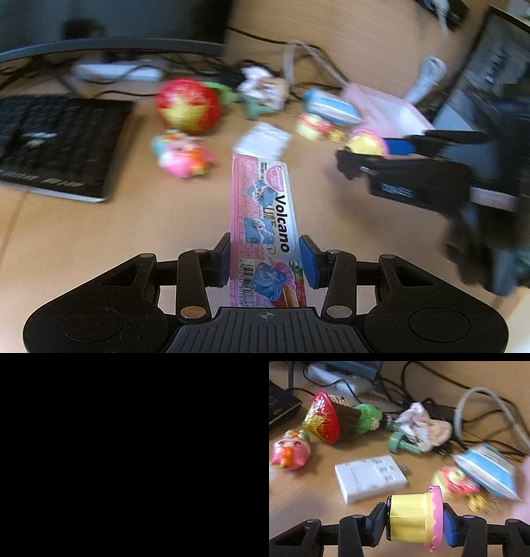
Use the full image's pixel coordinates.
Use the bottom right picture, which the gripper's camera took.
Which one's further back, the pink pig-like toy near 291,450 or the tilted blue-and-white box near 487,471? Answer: Given the pink pig-like toy near 291,450 and the tilted blue-and-white box near 487,471, the farther one from the lens is the tilted blue-and-white box.
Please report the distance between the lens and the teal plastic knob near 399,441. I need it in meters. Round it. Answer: From the lens, the teal plastic knob near 399,441 is about 0.28 m away.
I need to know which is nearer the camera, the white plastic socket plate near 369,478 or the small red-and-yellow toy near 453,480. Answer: Measured from the camera, the closer of the white plastic socket plate near 369,478 and the small red-and-yellow toy near 453,480 is the white plastic socket plate.
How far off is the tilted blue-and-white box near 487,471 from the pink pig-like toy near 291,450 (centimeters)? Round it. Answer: As the crow flies, the pink pig-like toy near 291,450 to the tilted blue-and-white box near 487,471 is 24 cm.
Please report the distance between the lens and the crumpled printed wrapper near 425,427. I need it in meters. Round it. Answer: The crumpled printed wrapper near 425,427 appears at a camera distance of 0.29 m.
